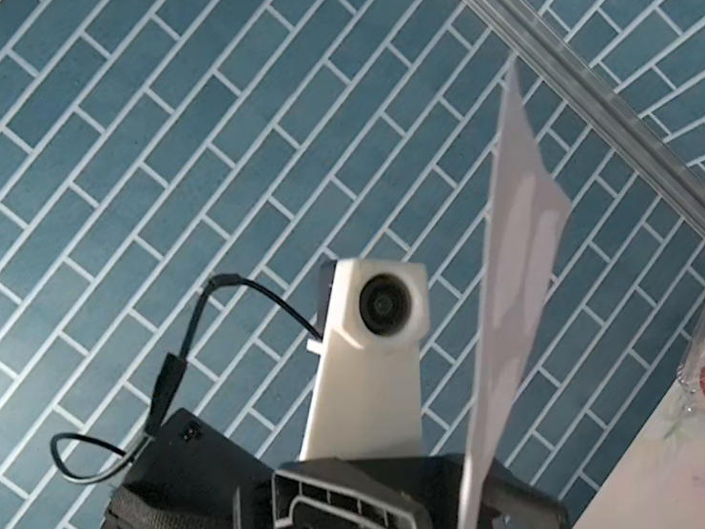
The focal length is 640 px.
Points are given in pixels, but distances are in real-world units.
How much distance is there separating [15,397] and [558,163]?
65.4 centimetres

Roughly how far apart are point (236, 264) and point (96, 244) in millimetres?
144

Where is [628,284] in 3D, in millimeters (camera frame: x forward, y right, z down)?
(767, 346, 25)

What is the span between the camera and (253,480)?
0.877ft

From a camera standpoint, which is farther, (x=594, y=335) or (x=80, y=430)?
(x=594, y=335)

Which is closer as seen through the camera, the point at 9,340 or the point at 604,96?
the point at 9,340

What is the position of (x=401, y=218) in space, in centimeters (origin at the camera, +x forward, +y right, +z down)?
(75.0, 6.1, -4.4)

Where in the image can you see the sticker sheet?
(504, 323)

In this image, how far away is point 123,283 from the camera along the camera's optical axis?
0.724 meters

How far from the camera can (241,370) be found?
2.383 feet

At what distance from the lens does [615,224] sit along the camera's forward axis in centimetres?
77.2

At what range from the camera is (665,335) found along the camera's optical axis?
2.503 feet

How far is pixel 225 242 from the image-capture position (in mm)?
735

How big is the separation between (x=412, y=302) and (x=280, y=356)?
52.1cm

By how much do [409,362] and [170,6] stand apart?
634 mm

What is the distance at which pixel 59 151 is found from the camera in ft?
2.396

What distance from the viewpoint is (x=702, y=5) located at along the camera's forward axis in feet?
1.876
